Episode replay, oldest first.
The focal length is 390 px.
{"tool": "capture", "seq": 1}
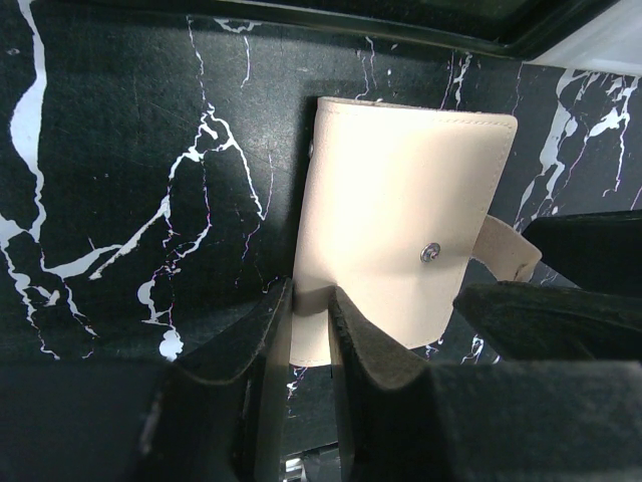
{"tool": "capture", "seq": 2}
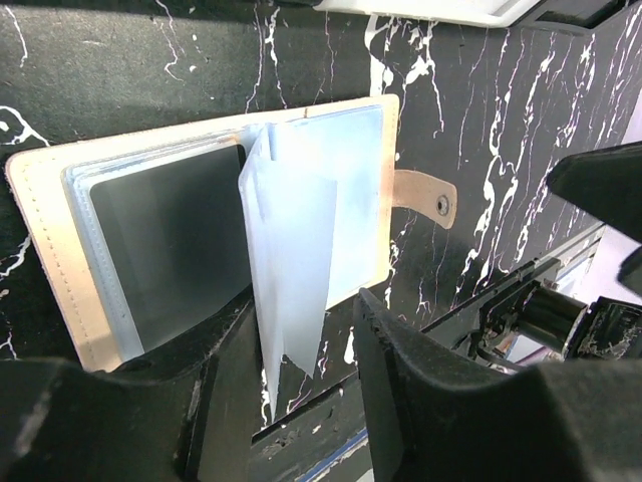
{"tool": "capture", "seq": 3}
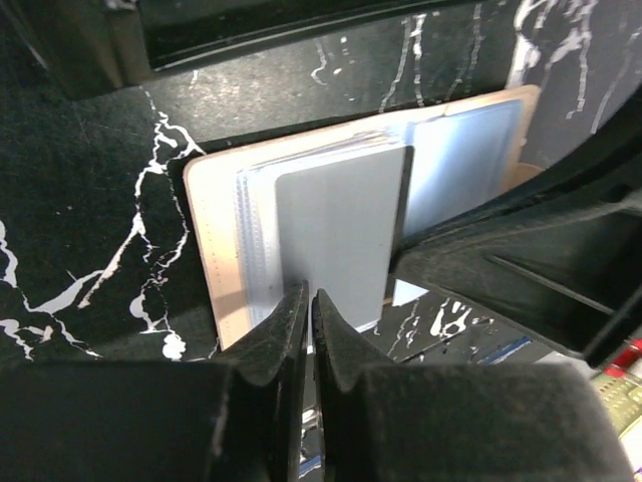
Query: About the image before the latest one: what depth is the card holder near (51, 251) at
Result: Roughly 0.111 m from the viewpoint.
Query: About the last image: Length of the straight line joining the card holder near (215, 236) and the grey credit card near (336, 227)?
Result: They're about 0.045 m apart.
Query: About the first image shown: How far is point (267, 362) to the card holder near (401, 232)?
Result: My estimate is 0.080 m.
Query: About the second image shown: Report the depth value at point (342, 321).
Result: Depth: 0.236 m.
